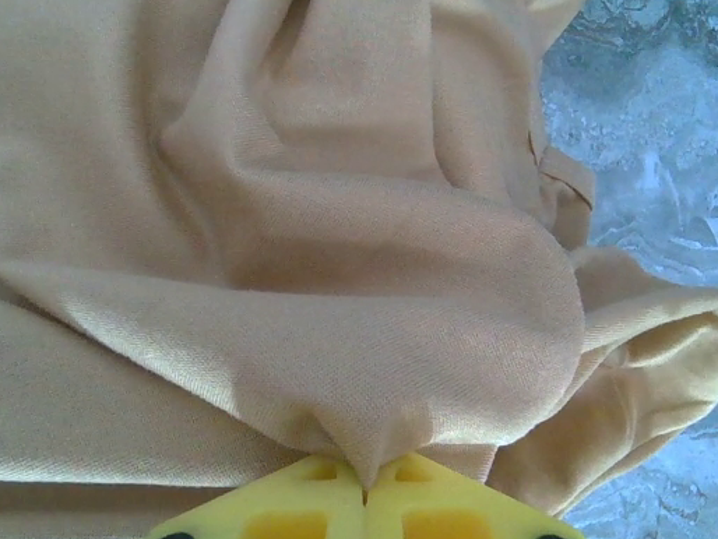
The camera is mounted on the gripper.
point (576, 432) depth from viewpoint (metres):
0.151
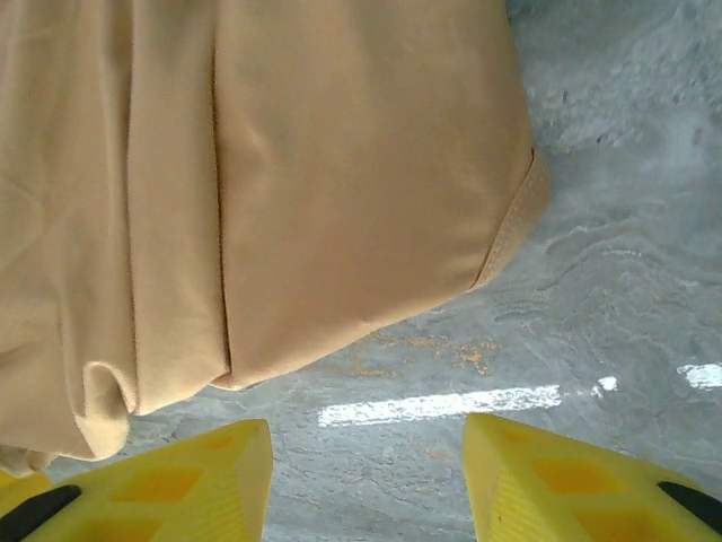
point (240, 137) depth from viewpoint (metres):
0.159
